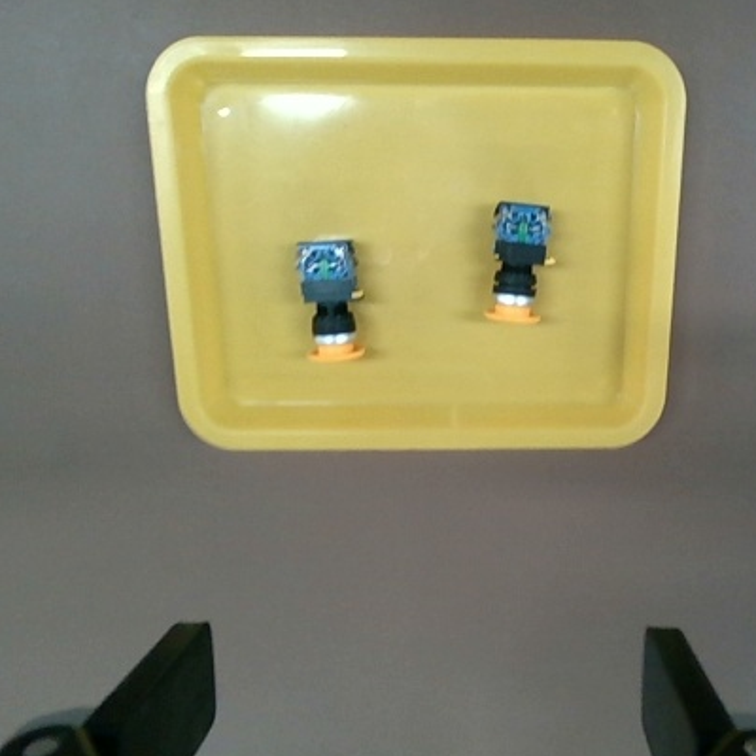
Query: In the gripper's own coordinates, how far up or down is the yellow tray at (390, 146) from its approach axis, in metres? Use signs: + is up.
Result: 0.174
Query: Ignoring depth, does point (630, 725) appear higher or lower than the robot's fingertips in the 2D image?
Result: lower
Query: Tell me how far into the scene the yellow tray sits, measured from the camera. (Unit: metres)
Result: 0.485
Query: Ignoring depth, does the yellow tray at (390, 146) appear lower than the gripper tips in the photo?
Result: no
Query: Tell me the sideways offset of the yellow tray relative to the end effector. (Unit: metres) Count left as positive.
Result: 0.049
